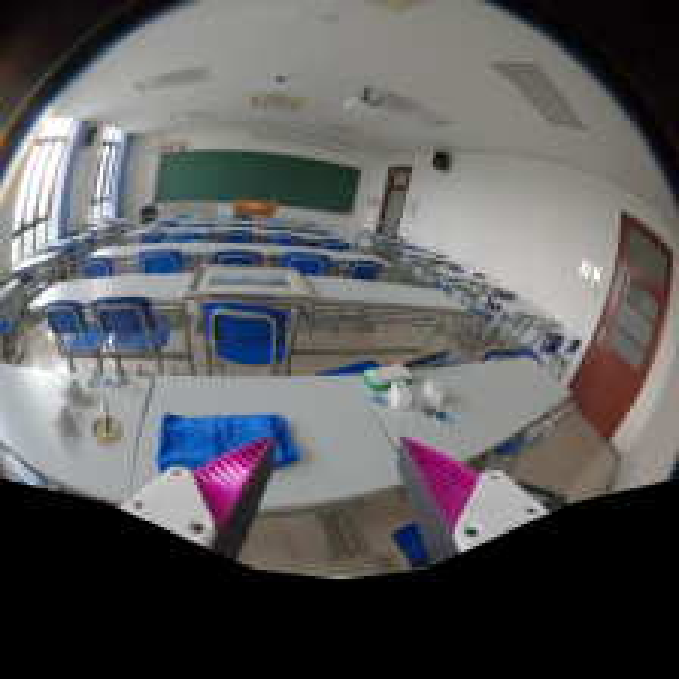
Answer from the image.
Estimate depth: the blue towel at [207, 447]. 46cm
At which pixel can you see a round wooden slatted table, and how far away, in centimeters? not visible
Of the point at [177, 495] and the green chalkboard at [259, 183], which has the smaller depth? the point at [177, 495]
